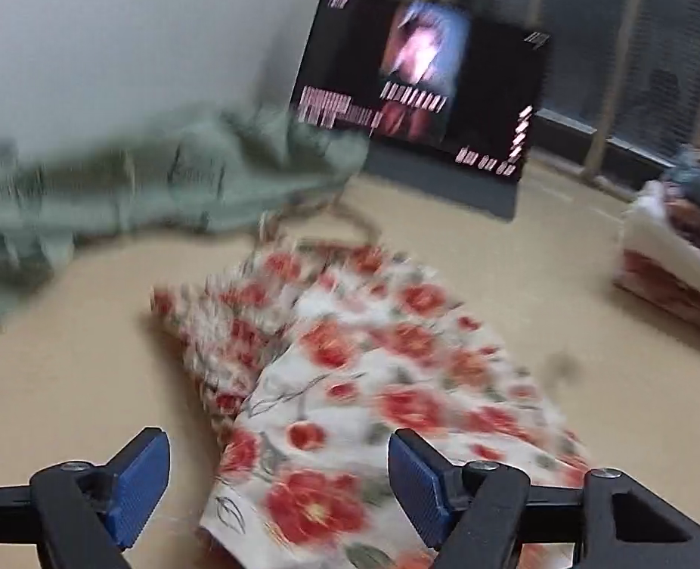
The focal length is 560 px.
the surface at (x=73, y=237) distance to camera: 0.324 meters
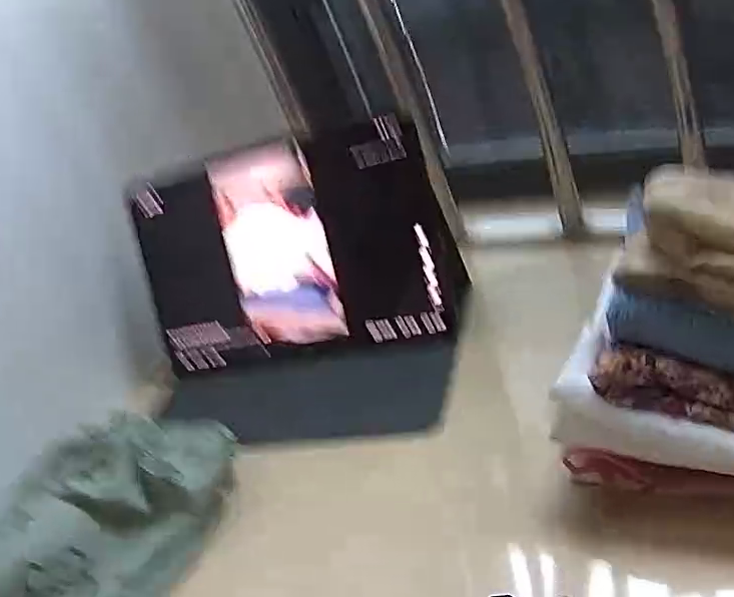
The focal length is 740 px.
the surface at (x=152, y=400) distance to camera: 0.680 meters
